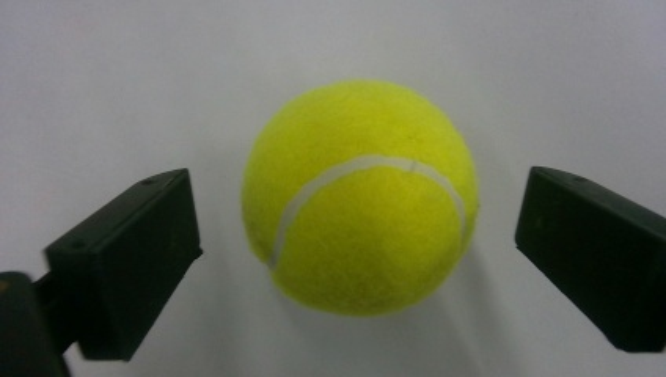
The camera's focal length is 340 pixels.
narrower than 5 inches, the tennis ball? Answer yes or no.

yes

